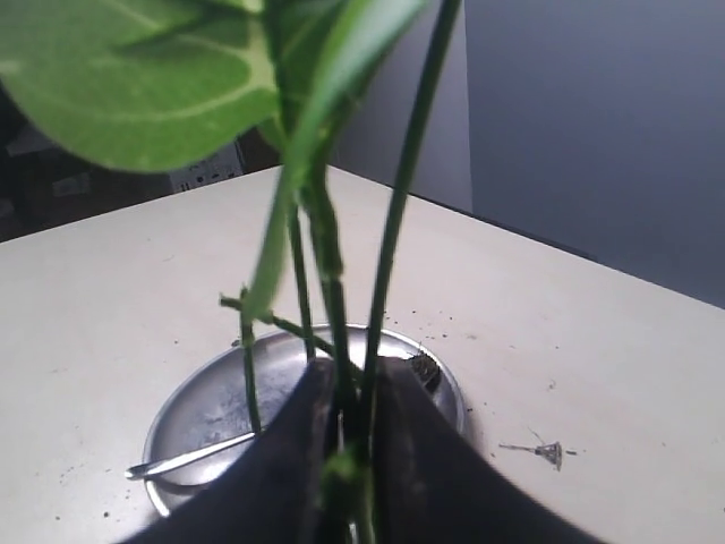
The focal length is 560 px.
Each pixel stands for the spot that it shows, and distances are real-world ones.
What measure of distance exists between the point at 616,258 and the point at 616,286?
43.7 cm

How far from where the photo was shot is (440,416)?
0.303ft

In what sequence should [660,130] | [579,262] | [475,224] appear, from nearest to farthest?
1. [579,262]
2. [475,224]
3. [660,130]

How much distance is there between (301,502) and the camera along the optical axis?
6.8 cm

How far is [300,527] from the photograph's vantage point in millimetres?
63

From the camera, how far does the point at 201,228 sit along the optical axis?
2.157ft

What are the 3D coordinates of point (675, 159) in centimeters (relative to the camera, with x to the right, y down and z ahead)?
(41.1, -11.6, 73.6)

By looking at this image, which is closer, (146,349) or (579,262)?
(146,349)

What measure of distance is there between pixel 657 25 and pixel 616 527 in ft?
2.105

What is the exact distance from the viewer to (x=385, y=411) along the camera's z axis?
0.098 m

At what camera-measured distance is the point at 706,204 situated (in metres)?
0.723

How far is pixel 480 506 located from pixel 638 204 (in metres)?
0.831

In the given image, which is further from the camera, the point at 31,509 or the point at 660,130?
the point at 660,130

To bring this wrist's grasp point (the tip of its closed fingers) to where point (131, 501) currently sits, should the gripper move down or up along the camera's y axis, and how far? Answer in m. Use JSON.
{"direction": "down", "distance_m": 0.111}

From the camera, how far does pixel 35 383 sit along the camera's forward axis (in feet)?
1.401

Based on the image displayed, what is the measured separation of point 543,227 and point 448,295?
0.542 metres

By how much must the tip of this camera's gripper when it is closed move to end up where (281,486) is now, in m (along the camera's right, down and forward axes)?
(-0.009, -0.002, -0.050)

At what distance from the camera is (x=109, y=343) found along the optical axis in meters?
0.464

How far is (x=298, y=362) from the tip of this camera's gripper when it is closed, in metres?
0.284

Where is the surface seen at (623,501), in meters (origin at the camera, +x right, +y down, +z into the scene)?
(0.134, 0.129, 0.287)

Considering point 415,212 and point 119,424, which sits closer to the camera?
point 119,424

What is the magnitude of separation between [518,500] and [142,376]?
0.401 meters

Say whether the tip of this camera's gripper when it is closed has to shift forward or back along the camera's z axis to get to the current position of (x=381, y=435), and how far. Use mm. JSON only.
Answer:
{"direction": "back", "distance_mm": 25}

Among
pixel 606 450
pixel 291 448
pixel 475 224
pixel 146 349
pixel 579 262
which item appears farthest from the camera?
pixel 475 224

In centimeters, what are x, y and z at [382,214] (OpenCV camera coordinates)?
(2.4, -3.8, 62.6)

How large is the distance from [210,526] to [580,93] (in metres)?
0.867

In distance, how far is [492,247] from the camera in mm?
540
